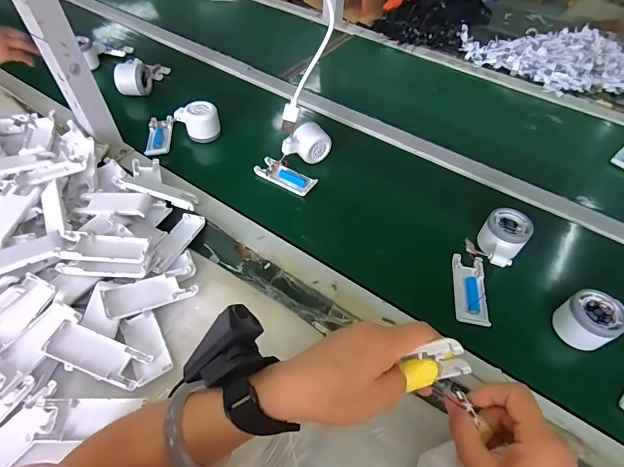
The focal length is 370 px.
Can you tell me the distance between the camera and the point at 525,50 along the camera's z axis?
0.834 meters

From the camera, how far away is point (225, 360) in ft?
0.889

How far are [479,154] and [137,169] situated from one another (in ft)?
2.207

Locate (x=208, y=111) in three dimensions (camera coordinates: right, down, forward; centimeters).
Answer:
(-18.3, -21.5, 65.2)

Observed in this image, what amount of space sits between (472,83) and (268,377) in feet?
2.454

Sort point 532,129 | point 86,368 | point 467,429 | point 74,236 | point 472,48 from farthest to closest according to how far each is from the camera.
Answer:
point 472,48 → point 532,129 → point 74,236 → point 86,368 → point 467,429

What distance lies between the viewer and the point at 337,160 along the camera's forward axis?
66.0 cm

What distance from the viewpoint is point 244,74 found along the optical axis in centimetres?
81.8

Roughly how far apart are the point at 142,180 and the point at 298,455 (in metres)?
0.443

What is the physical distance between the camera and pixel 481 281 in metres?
0.498

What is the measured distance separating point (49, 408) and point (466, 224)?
0.575 meters

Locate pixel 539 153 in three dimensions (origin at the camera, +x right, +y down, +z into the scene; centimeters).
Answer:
(45.2, -15.8, 73.4)

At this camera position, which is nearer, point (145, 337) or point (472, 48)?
point (145, 337)

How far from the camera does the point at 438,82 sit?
0.799 metres

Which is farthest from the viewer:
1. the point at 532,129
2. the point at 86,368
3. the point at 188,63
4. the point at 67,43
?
the point at 188,63

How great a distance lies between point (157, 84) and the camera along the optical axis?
79.4 cm

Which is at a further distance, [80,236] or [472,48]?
[472,48]

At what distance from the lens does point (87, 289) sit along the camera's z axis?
446mm

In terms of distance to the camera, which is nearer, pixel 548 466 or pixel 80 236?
pixel 548 466

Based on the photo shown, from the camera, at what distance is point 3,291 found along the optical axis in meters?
0.416

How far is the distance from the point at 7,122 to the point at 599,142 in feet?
3.549

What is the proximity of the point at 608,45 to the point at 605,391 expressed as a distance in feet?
2.728

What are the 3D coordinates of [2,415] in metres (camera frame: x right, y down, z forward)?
(-0.311, 0.183, 0.371)
